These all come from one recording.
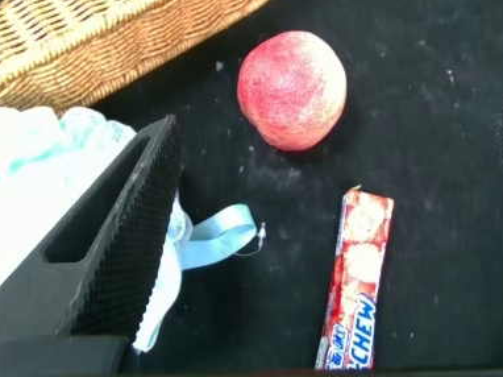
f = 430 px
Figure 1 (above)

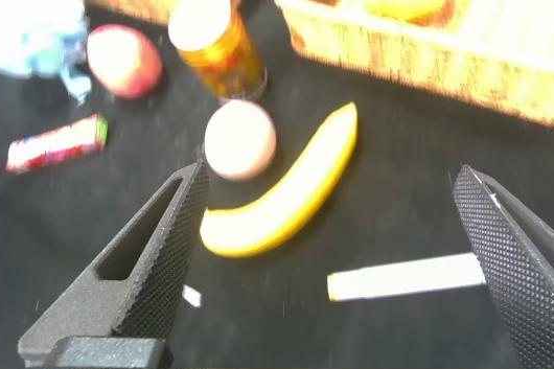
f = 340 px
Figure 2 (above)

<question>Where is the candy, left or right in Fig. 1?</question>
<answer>Right</answer>
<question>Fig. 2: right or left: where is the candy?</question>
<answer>Left</answer>
